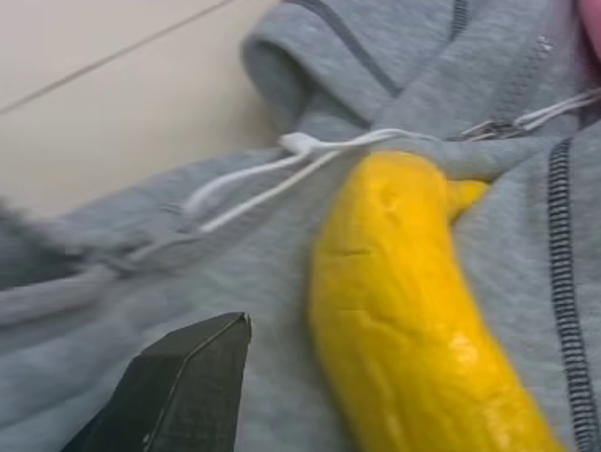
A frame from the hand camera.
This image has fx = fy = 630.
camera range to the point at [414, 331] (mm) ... 101
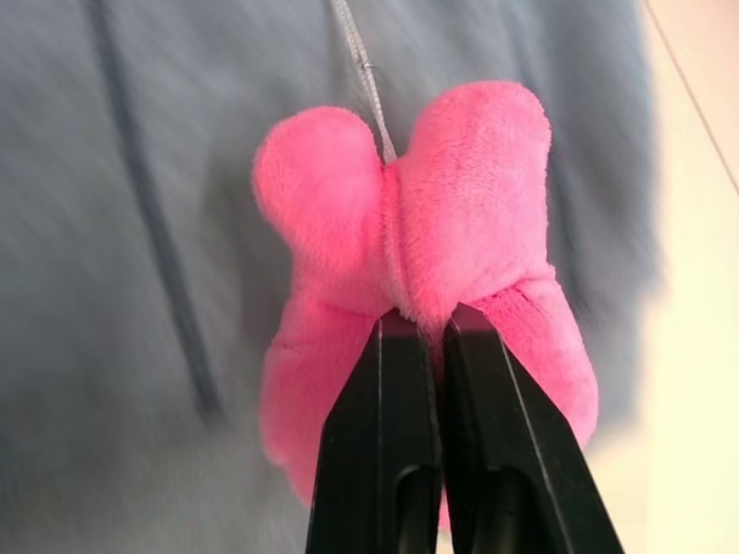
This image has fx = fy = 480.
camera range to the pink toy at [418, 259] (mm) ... 86
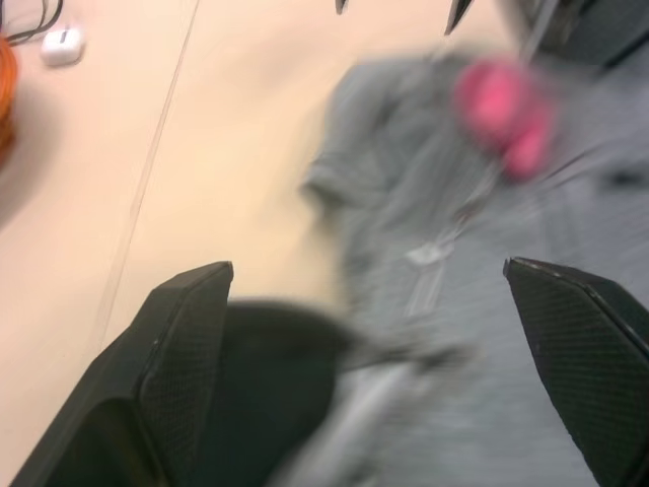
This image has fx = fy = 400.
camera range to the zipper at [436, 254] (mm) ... 236
